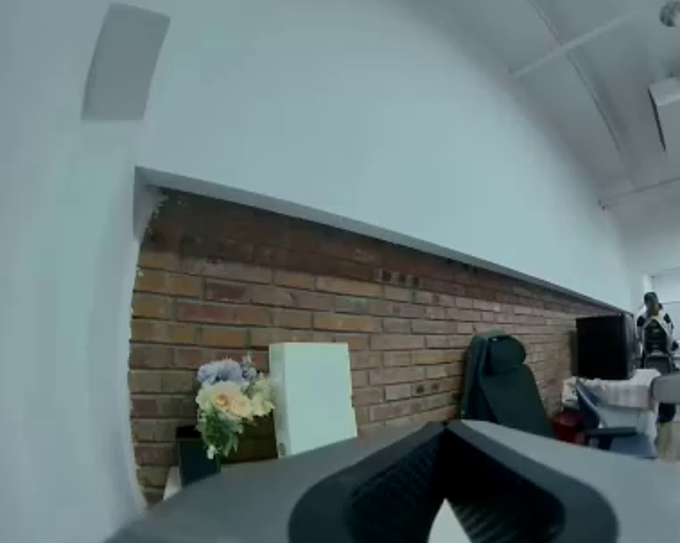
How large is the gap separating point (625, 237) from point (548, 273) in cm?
387.1

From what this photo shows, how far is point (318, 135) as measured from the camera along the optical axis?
2.478 ft

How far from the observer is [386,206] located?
81.2cm

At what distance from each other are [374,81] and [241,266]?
778 mm

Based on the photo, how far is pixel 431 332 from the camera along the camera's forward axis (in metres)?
0.978

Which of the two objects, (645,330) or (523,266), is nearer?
(523,266)

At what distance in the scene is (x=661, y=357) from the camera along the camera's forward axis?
1.391 m

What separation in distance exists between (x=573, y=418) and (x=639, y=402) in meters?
0.446

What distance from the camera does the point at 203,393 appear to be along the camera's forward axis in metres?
0.500

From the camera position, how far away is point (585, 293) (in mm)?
1501

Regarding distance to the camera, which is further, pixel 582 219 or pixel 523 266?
pixel 582 219

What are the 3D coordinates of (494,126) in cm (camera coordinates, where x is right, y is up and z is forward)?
(80.7, 84.8, 124.6)

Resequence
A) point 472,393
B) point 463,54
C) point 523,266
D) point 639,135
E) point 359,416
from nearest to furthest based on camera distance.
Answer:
point 359,416, point 472,393, point 523,266, point 463,54, point 639,135

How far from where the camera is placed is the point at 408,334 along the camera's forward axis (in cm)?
93.3

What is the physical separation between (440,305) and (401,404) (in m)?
0.417

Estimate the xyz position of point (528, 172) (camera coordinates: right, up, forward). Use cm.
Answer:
(111.5, 64.4, 133.9)

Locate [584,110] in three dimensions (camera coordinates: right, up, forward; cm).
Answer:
(208.2, 158.2, 159.5)

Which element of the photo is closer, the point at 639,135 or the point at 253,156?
the point at 253,156

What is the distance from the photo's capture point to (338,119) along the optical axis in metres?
0.794

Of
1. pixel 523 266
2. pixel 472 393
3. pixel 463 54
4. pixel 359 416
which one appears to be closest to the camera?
pixel 359 416

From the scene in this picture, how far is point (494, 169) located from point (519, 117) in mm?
808

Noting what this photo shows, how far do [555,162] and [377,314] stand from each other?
6.694ft

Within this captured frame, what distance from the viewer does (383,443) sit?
8.0 cm
